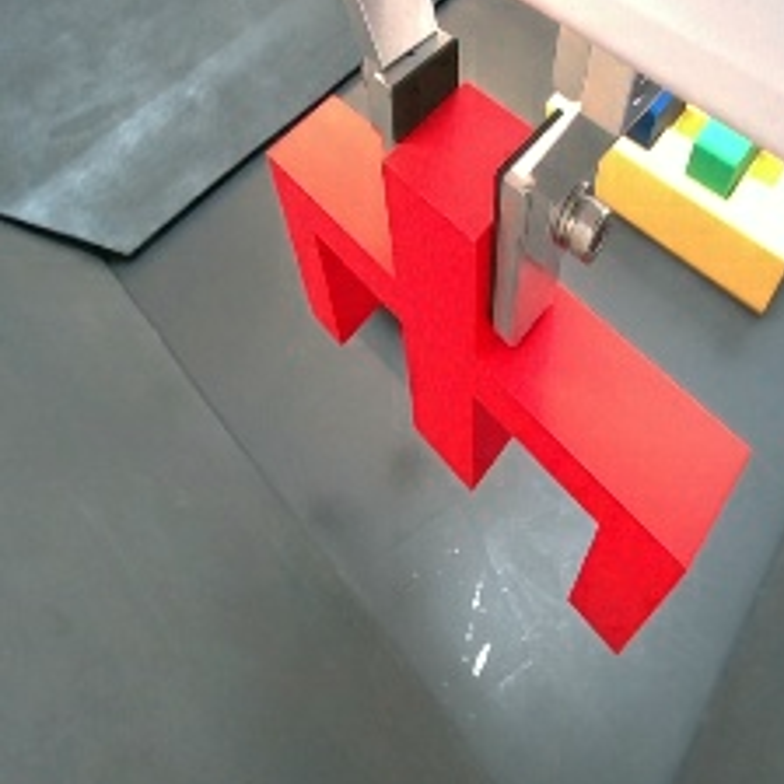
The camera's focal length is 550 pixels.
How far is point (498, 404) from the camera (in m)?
0.15
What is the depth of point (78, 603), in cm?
27.1
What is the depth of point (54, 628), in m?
0.26
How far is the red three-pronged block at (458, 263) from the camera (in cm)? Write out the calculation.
Actual span ≈ 15.5 cm
Edges: (322, 109), (702, 539)
Span in pixels = √((702 − 322)² + (539 − 109)²) = 574 px
Distance = focal length × actual span ÷ span in pixels = 550 × 15.5 ÷ 574 = 14.9 cm
